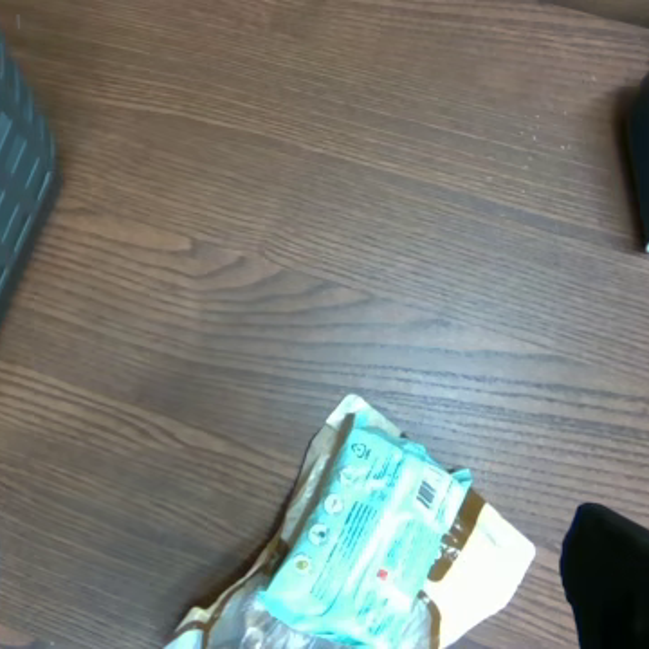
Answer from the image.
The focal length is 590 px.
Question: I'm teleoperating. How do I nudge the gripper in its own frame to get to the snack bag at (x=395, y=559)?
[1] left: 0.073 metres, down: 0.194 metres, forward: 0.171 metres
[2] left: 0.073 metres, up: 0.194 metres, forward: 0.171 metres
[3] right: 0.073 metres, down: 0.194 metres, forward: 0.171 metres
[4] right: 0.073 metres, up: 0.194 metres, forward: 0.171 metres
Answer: [3]

